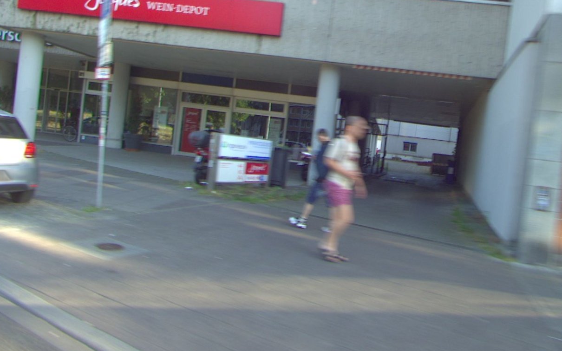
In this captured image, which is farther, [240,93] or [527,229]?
[240,93]

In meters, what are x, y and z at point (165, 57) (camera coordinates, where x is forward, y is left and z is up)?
(15.94, 3.81, 3.83)

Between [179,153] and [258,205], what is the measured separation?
451 inches

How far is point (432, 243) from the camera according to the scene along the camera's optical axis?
717 cm

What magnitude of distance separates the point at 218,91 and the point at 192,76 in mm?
1379

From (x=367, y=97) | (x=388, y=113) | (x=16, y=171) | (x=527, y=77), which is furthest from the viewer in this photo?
(x=388, y=113)

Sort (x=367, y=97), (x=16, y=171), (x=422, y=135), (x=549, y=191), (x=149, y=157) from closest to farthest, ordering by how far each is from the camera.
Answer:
(x=549, y=191) < (x=16, y=171) < (x=149, y=157) < (x=367, y=97) < (x=422, y=135)

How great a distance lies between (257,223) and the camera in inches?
310

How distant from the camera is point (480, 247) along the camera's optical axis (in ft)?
23.5

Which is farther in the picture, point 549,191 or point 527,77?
point 527,77

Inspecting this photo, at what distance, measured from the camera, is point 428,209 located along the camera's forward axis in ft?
38.3

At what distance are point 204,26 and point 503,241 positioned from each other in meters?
10.0

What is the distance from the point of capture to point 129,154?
19.0m

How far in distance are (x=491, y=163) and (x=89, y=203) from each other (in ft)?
26.6

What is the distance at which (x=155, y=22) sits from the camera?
13625 mm

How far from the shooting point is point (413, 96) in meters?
17.4

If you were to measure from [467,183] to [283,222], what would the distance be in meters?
11.5

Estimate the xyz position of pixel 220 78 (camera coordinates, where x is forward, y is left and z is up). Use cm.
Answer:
(1981, 249, 398)

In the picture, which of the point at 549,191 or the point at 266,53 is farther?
the point at 266,53

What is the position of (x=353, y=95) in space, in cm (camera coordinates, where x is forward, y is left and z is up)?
(1978, -319, 337)

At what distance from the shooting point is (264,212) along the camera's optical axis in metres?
8.83

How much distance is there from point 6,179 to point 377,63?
8.79 m

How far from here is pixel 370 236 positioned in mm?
7557
